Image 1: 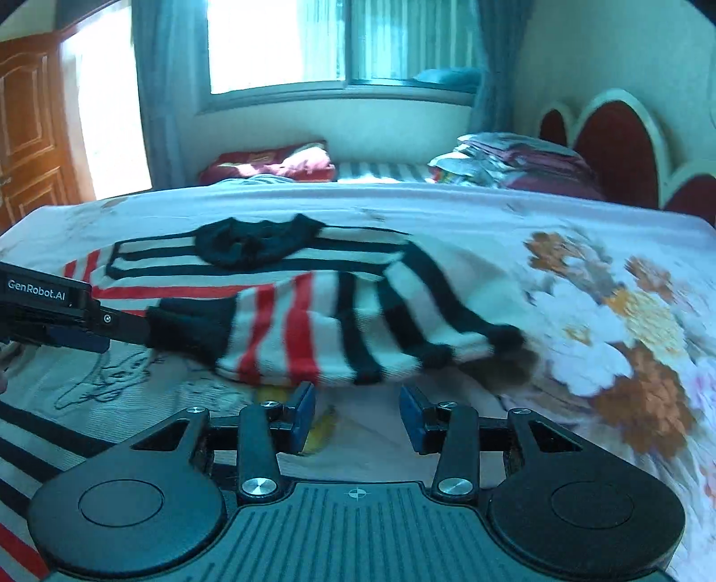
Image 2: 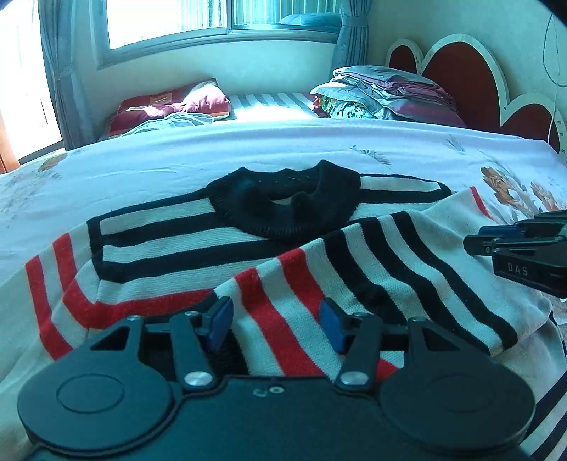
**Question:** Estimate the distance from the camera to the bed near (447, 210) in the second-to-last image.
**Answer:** 0.425 metres

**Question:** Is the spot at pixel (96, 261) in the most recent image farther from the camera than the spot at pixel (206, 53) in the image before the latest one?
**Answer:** no

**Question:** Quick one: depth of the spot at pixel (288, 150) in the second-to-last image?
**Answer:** 1.611 metres

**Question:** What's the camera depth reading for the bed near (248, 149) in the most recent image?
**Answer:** 0.329 metres

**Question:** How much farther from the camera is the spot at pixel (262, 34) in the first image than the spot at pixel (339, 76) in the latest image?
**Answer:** 0.237 metres

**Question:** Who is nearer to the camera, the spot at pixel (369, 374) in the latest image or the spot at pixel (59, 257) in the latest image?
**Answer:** the spot at pixel (369, 374) in the latest image

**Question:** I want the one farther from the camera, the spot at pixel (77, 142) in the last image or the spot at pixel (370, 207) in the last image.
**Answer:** the spot at pixel (77, 142) in the last image

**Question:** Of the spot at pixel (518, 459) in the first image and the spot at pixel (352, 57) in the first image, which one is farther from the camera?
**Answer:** the spot at pixel (352, 57) in the first image

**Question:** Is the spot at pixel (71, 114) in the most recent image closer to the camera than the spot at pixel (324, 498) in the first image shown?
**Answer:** no

